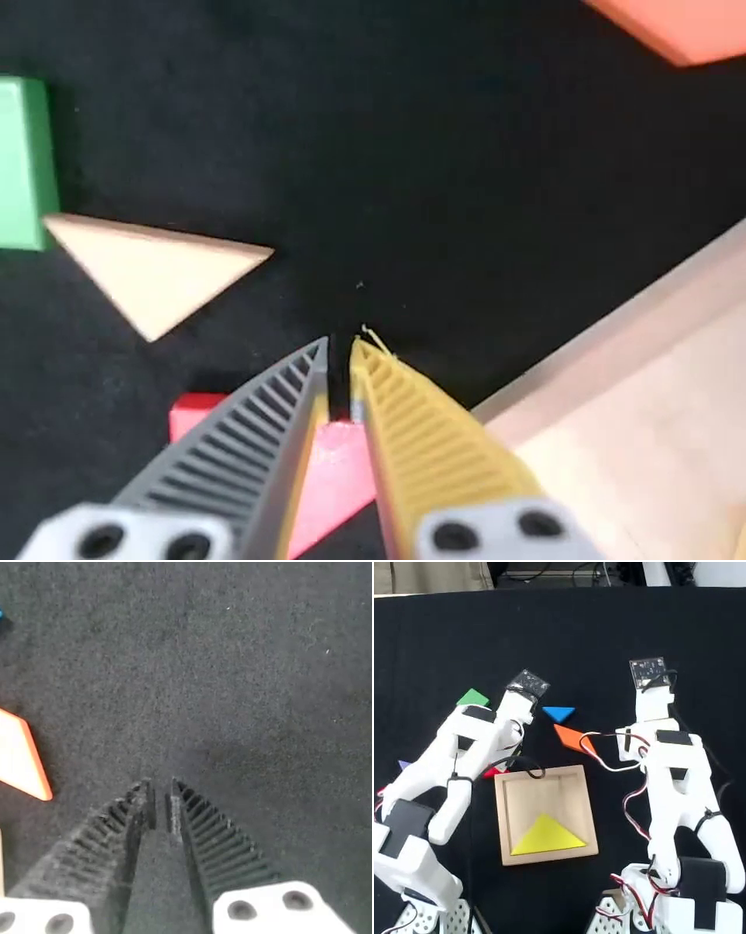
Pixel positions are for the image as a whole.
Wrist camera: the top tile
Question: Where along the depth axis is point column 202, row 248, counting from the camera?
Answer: 4.3 inches

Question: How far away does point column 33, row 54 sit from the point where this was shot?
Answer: 4.3 inches

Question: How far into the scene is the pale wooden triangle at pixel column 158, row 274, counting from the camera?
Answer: 4.4 inches

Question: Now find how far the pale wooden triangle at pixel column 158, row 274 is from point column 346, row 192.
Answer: 1.7 inches

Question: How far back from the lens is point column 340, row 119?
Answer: 4.2 inches

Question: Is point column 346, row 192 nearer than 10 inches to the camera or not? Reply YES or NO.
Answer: YES

